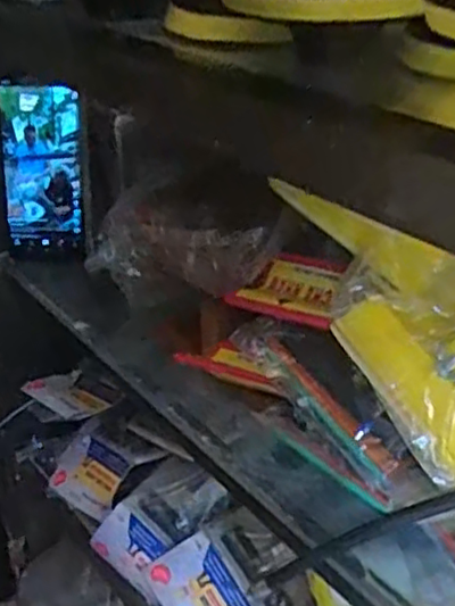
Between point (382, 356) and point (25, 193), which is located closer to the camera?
point (382, 356)

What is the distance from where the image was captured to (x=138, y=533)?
650mm

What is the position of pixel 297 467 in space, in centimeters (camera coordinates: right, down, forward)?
(4.2, 10.1, 45.3)

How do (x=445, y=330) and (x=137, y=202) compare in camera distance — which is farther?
(x=137, y=202)

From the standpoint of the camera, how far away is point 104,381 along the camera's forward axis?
77.6 centimetres

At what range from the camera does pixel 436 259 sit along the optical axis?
0.368m

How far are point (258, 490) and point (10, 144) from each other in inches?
16.19

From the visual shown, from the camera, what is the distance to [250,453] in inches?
18.56

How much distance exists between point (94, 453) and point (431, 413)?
1.535 feet

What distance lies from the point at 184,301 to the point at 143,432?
19.6 cm

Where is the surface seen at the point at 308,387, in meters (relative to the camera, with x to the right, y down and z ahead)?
(0.045, 0.049, 0.428)

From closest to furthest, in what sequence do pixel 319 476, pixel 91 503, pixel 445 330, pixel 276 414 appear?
pixel 445 330, pixel 319 476, pixel 276 414, pixel 91 503

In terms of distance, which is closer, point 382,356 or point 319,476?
point 382,356

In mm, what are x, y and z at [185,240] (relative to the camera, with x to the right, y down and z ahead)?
(-28, -39, 489)

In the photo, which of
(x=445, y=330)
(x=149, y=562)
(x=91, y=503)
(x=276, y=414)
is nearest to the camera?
(x=445, y=330)

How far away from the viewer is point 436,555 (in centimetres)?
40.2

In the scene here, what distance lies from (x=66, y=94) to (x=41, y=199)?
0.314 feet

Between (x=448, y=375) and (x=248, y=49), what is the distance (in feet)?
0.564

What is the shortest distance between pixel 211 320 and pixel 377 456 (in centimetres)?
16.6

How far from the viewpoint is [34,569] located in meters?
0.894

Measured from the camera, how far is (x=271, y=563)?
61.9 centimetres

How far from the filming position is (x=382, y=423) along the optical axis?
39.9 centimetres

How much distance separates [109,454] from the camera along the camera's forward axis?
28.78 inches
